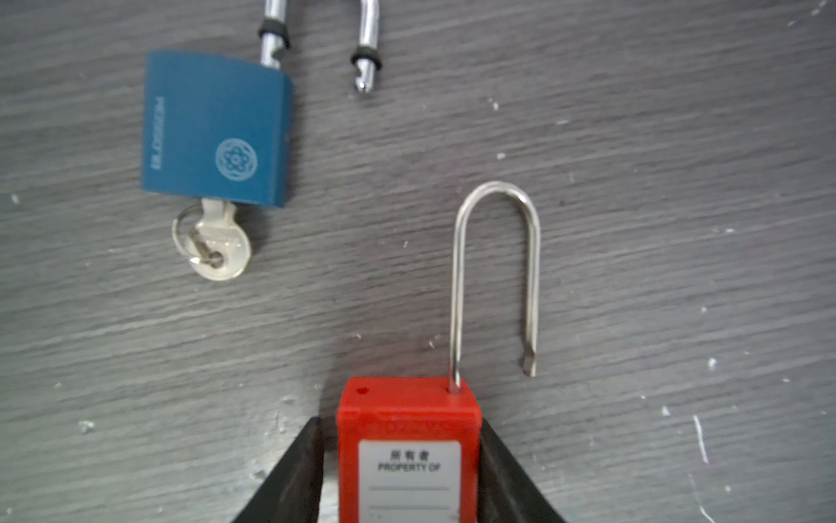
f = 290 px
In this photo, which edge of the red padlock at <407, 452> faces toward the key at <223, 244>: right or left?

left

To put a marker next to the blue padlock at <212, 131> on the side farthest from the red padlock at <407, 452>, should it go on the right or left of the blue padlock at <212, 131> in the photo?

left

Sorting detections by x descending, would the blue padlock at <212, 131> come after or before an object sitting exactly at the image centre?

after

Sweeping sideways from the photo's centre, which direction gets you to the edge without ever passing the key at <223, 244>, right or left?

right

